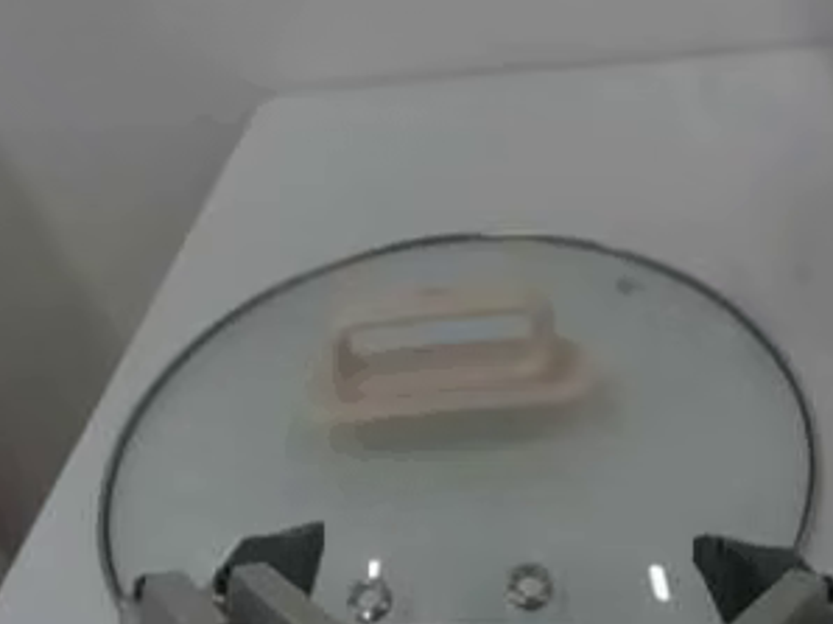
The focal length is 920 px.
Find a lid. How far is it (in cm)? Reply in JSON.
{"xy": [504, 401], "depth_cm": 34.3}
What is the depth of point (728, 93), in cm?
60.5
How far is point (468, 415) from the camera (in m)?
0.38
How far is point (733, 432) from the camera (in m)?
0.36
